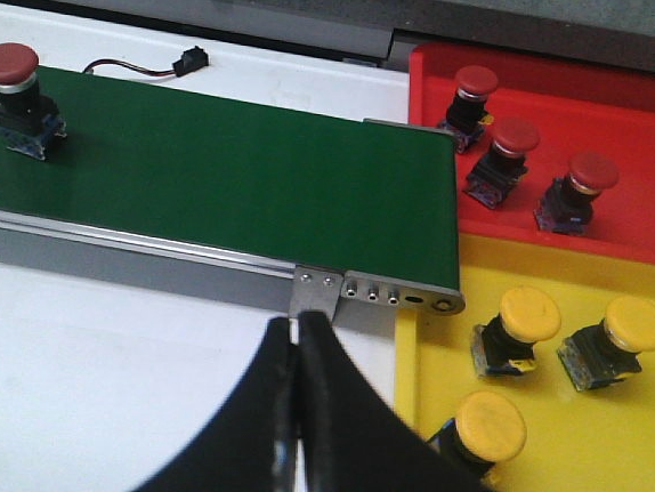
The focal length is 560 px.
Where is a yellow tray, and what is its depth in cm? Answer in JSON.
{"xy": [593, 441], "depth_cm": 38.1}
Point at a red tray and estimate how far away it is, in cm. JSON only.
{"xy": [583, 106], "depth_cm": 60.4}
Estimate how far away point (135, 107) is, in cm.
45.3
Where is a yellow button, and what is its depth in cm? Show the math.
Pixel: (490, 422)
Edges: (461, 440), (518, 412)
Span in the image = sqrt((518 - 461)^2 + (440 - 412)^2) = 64 px
Actual span: about 3.6 cm
Distance from the camera = focal length * actual span / span in the image = 560 * 3.6 / 64 = 31.5 cm
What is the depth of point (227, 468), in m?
0.064
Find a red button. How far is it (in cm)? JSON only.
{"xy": [7, 63], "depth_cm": 36.1}
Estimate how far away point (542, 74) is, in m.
0.593
